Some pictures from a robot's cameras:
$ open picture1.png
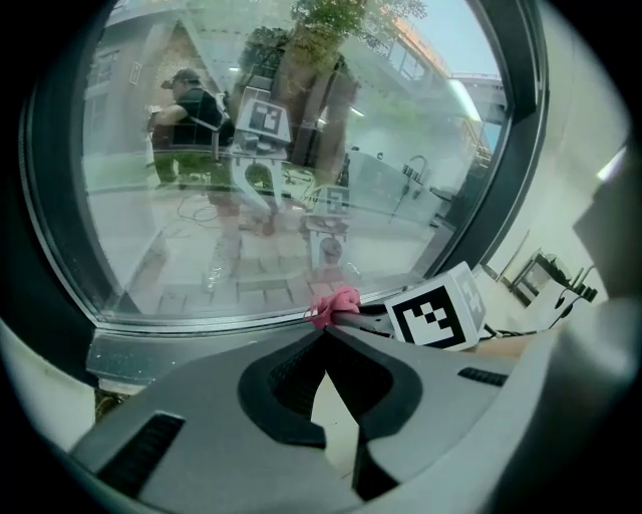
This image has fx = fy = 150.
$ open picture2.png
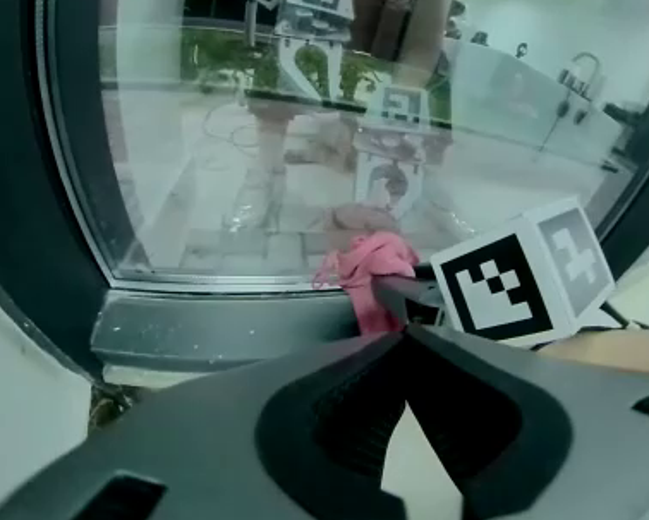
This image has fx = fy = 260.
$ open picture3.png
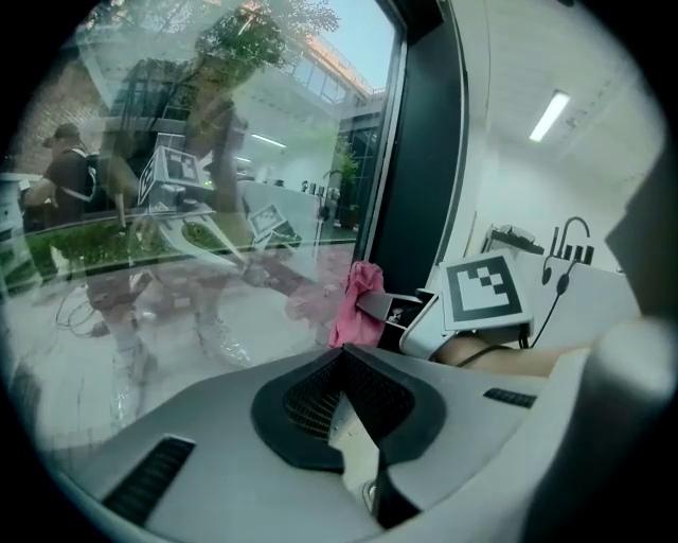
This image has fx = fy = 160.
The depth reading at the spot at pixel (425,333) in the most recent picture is 12.0 centimeters.
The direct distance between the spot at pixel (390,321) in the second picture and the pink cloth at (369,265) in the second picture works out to 6.3 centimeters.
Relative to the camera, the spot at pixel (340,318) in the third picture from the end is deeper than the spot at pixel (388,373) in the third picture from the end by 16.2 centimeters.
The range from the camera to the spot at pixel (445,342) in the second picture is 8.9 centimeters.
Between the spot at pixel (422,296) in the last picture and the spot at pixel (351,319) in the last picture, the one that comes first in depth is the spot at pixel (422,296) in the last picture.
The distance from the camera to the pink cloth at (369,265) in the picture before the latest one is 25.5 centimeters.
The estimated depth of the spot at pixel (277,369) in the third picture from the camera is 7.2 centimeters.
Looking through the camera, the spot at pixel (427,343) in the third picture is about 11.3 centimeters away.
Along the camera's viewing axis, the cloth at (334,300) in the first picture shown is 23.4 centimeters out.
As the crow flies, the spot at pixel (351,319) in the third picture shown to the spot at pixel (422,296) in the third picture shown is 10.2 centimeters.
